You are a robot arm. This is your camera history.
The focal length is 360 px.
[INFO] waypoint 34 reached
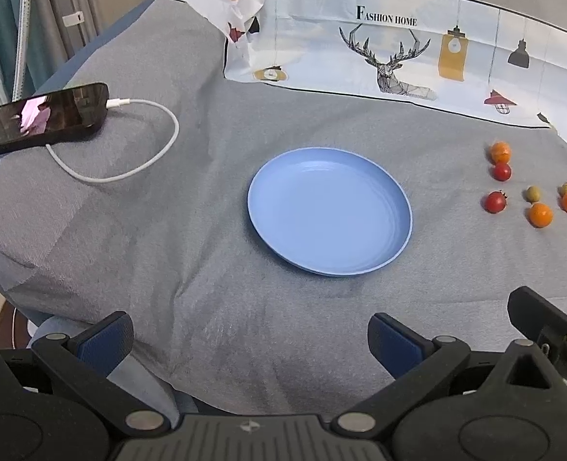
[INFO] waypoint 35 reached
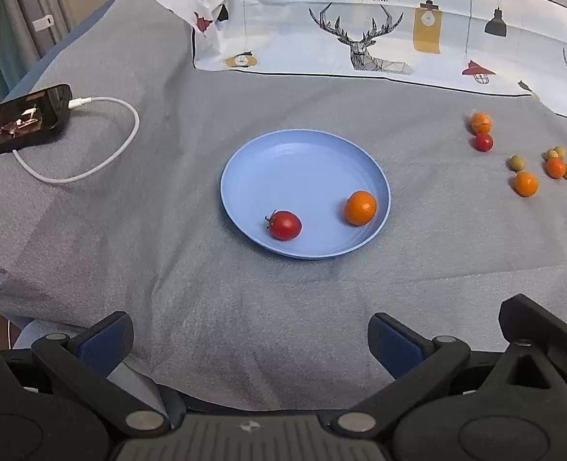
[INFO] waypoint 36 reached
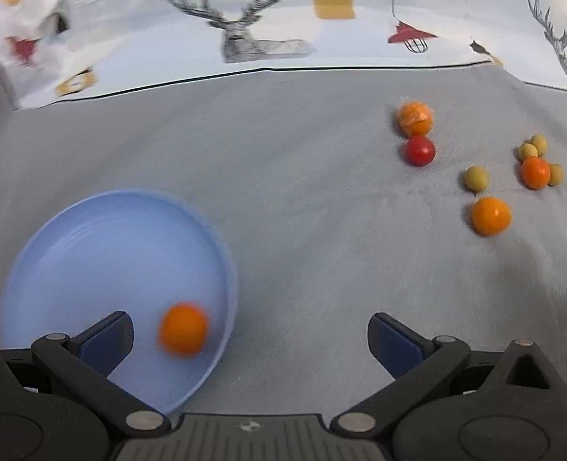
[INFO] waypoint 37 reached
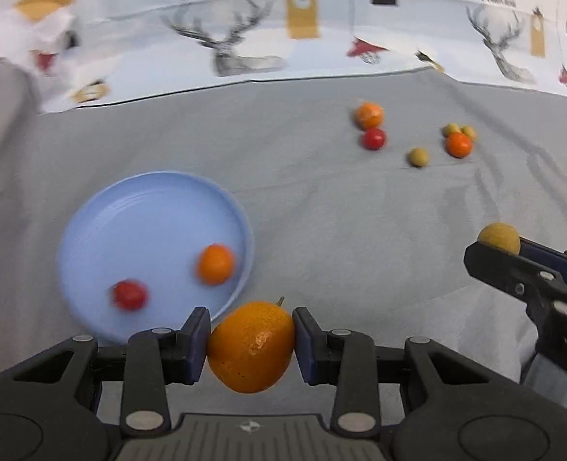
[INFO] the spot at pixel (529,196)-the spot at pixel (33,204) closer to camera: the spot at pixel (33,204)
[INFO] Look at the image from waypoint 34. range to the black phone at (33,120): 27 centimetres
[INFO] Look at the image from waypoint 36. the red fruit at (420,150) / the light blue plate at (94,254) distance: 32 centimetres
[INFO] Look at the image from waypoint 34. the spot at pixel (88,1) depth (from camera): 76 centimetres
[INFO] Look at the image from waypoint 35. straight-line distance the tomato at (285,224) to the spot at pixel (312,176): 9 centimetres
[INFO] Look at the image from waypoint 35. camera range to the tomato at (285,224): 38 centimetres
